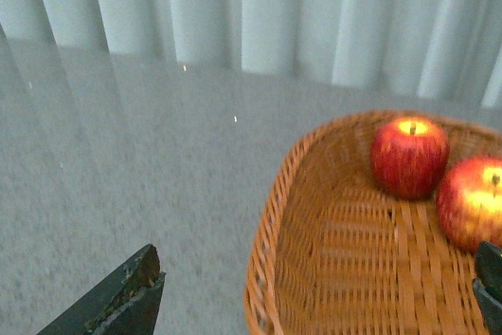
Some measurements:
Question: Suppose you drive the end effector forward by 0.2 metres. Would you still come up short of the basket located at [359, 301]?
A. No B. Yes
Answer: A. No

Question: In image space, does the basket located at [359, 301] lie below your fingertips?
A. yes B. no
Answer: A. yes

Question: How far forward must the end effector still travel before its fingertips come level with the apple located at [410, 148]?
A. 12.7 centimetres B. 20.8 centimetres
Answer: B. 20.8 centimetres

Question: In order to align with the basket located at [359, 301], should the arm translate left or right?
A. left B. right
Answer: B. right

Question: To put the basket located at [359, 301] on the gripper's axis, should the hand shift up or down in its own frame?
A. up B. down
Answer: B. down

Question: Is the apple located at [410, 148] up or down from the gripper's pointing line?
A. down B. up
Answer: A. down

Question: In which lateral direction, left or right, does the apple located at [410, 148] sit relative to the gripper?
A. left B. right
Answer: B. right

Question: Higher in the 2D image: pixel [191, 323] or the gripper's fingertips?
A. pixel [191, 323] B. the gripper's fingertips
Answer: B. the gripper's fingertips

